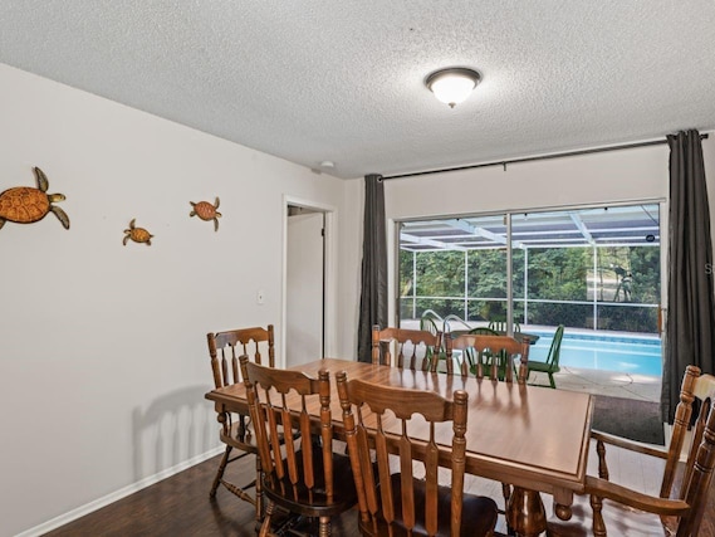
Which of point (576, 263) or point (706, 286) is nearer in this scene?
point (706, 286)

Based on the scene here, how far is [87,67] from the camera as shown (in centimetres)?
220

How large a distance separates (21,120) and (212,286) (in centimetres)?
152

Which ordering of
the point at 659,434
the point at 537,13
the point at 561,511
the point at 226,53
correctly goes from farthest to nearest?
1. the point at 659,434
2. the point at 226,53
3. the point at 537,13
4. the point at 561,511

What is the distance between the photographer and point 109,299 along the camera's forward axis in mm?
2608

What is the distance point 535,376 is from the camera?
196 inches

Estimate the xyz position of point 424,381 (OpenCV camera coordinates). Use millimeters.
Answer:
(378, 640, 2395)

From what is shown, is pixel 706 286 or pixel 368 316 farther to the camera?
pixel 368 316

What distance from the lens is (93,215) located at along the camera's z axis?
2538mm

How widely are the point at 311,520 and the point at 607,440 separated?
1474 mm

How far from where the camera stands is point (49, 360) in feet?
7.65

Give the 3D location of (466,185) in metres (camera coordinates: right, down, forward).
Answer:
(1.05, -0.80, 4.07)

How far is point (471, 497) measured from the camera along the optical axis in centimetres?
170

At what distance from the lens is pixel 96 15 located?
1.76 m

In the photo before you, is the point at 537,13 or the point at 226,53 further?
the point at 226,53

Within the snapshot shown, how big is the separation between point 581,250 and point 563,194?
0.67 m

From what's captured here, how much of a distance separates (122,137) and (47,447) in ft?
6.03

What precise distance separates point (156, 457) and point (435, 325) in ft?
9.00

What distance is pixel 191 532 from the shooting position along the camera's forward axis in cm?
226

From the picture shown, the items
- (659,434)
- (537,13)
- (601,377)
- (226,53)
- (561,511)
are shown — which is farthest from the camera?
(601,377)

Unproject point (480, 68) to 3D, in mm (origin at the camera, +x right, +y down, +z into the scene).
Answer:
(632, -1024, 2165)

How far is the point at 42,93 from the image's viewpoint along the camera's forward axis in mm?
2315

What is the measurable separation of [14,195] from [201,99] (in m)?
1.12
